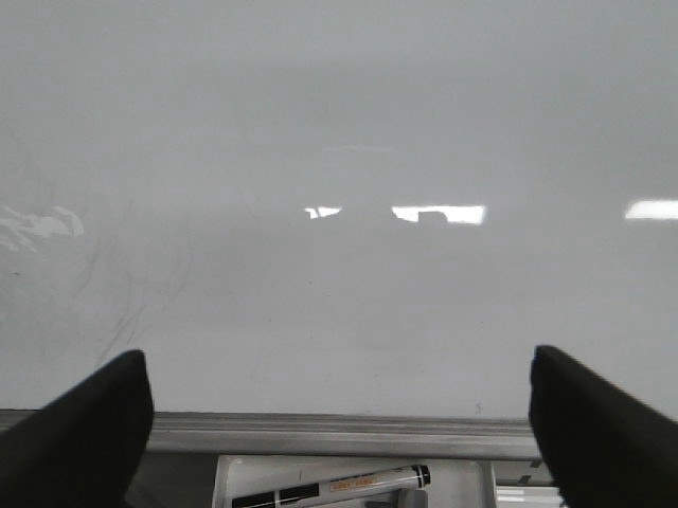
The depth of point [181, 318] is 9.8 inches.
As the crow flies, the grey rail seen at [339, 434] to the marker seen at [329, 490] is 5.9 inches.
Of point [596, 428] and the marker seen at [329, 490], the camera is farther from the marker seen at [329, 490].
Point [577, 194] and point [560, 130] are 1.1 inches apart.
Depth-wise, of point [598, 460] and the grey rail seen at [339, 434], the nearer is point [598, 460].
